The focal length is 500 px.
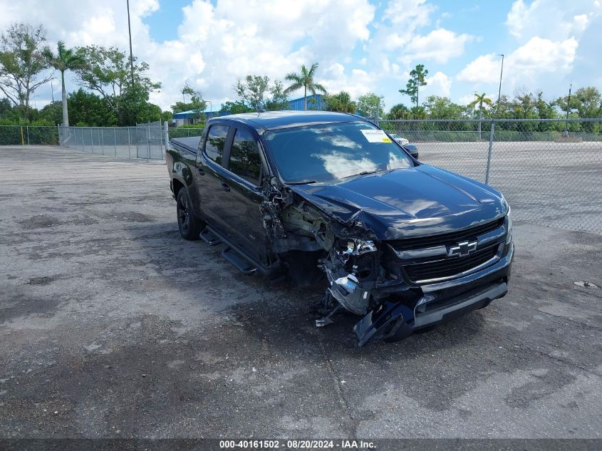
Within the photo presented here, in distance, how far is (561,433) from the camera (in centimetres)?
294

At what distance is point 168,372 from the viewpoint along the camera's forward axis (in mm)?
3670

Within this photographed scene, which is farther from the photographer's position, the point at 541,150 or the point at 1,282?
the point at 541,150

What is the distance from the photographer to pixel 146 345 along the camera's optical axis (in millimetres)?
4102

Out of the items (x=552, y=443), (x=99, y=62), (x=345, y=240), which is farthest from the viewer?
(x=99, y=62)

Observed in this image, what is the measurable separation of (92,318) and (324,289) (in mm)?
2255

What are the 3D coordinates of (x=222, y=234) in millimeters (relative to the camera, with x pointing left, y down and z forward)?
(950, 104, 6066)

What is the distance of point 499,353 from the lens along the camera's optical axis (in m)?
3.90

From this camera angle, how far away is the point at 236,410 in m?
3.19

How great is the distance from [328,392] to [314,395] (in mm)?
95

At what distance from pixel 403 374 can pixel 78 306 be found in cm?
321

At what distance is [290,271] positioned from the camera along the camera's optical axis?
4.61m

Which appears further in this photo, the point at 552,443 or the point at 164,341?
the point at 164,341

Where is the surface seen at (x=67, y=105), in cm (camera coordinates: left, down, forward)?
(2422, -1240, 5184)

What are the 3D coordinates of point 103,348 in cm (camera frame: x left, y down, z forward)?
(159, 99, 404)

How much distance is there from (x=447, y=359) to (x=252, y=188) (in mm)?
2409

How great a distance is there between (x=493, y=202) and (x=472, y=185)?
14.4 inches

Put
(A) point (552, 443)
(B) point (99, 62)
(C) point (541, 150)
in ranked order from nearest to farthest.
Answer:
(A) point (552, 443), (C) point (541, 150), (B) point (99, 62)

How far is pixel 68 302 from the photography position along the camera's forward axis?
5035 millimetres

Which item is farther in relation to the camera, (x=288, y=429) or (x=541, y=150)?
(x=541, y=150)

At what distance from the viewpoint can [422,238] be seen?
3.66m

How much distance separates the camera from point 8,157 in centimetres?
2812

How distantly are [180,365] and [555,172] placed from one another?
17938 millimetres
